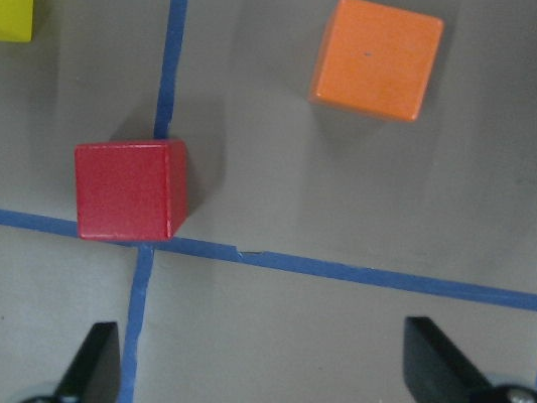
How far should the jaws open to grab the red block at column 131, row 181 in mm? Roughly is fine.
=> approximately 59 mm
Tell me the distance from the viewpoint to the red block at column 131, row 181. Measure in mm. Roughly is fine.
=> approximately 234 mm
